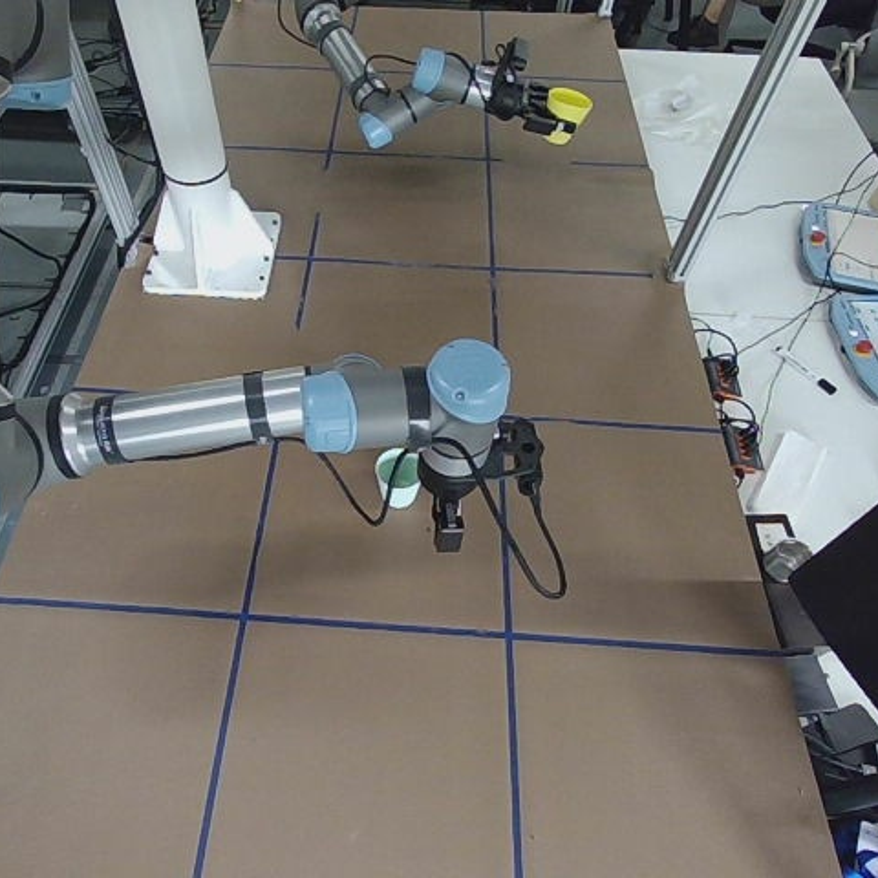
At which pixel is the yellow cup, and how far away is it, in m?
(562, 101), 1.323 m
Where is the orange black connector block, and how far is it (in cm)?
(739, 425), 129.4 cm
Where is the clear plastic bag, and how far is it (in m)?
(674, 108), 1.960 m
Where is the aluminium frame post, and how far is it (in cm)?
(791, 30), 101.6 cm
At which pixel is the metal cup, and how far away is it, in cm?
(785, 555), 109.8 cm
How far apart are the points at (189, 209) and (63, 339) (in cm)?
134.5
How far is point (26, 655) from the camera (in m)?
0.989
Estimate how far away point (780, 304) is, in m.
1.559
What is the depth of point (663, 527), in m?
1.112
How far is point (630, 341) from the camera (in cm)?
134.9
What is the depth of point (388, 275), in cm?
145.1
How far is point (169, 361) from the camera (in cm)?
131.1
